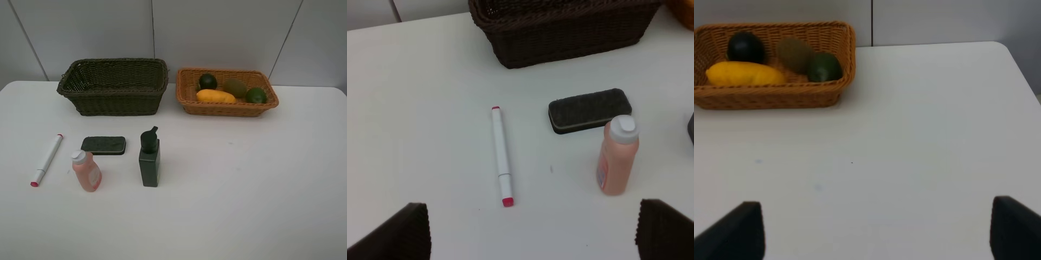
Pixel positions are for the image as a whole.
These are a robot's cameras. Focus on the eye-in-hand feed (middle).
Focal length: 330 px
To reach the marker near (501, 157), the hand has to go left.
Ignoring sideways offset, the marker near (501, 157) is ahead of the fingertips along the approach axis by 26.5 centimeters.
